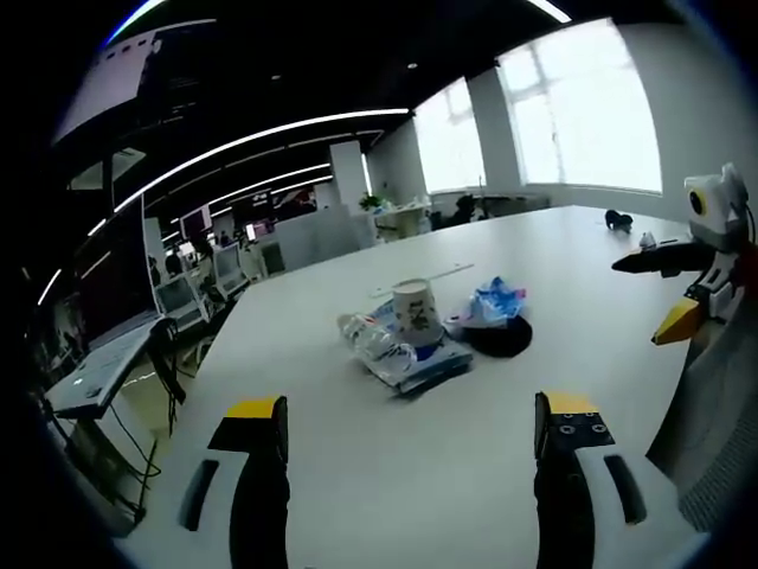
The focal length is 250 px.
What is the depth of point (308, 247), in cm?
127.6
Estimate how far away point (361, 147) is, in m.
5.582
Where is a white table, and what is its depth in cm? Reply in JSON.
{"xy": [355, 486], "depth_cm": 17.5}
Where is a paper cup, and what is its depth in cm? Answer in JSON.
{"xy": [416, 312], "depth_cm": 33.2}
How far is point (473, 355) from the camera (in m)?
0.300
